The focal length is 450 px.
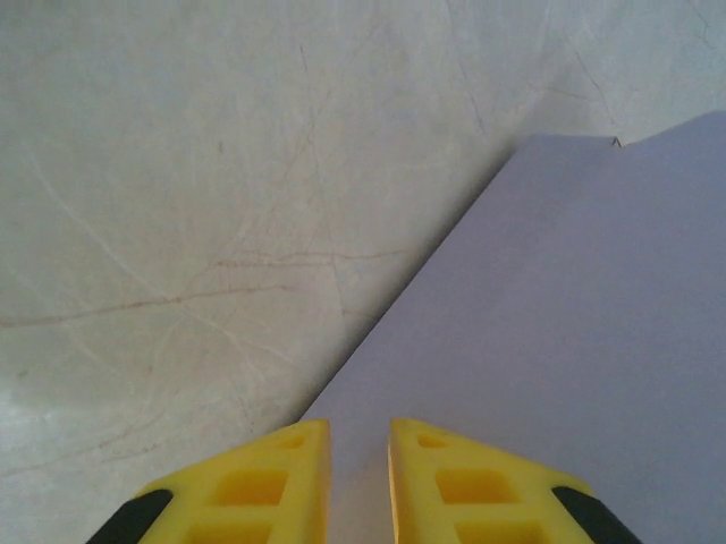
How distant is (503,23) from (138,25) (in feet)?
0.287

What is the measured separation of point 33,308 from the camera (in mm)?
72

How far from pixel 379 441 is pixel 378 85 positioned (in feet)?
0.262

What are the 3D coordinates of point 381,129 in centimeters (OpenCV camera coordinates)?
(0.6, -3.3, 10.1)

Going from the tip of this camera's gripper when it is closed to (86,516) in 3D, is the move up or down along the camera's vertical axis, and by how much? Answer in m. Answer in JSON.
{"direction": "down", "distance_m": 0.017}

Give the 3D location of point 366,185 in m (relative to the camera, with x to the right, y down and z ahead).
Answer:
(0.002, -0.021, 0.106)

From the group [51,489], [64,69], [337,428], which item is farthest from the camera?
[337,428]

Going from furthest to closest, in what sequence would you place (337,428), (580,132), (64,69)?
(580,132), (337,428), (64,69)

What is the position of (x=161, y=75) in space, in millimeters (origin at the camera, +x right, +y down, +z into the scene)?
(-31, -31, 70)

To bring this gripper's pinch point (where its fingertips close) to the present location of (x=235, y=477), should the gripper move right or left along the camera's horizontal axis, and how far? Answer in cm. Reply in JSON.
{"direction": "left", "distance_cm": 2.0}

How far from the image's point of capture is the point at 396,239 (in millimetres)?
120

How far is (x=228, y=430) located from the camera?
0.363 ft

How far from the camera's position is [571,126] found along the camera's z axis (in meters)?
0.152

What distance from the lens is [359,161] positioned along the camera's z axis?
101 mm

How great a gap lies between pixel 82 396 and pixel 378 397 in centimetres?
6.4

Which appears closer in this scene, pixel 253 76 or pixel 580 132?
pixel 253 76

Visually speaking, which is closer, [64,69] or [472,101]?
[64,69]

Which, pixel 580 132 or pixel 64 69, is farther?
pixel 580 132

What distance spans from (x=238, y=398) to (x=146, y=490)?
4.5 centimetres

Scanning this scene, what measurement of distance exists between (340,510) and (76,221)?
78 millimetres

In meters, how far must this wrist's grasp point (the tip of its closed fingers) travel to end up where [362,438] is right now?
0.014

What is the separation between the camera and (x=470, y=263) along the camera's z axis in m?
0.122

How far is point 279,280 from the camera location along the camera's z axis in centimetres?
10.1

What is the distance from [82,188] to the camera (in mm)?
69

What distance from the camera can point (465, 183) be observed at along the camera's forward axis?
128mm

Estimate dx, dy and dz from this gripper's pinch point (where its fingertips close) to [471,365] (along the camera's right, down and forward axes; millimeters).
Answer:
(26, -14, 9)
